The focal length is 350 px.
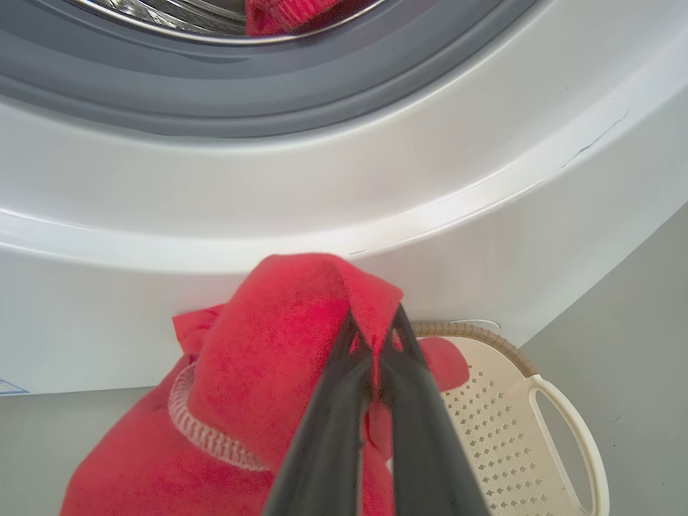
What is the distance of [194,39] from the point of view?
0.167 meters

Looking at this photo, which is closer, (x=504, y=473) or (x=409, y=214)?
(x=409, y=214)

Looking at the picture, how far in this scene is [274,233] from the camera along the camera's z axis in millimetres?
243

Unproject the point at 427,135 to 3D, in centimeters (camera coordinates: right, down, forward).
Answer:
(4.7, -6.8, 19.4)

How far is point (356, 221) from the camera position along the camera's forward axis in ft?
0.768

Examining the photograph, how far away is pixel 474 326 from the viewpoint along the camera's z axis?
323 millimetres

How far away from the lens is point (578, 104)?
170mm

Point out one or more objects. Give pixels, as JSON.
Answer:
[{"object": "red garment", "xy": [267, 365]}]

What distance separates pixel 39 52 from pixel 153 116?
5.2 cm

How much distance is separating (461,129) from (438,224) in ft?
0.199

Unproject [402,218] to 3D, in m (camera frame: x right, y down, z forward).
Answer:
(0.039, -0.026, 0.233)

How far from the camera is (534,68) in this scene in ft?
0.527

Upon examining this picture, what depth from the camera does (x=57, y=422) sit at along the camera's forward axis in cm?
34.2

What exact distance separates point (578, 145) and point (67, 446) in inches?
18.90

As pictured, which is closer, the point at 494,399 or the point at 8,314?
the point at 8,314

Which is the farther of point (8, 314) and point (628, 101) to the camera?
point (8, 314)

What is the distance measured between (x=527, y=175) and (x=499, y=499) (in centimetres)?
29.1

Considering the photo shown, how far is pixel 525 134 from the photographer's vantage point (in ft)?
0.612
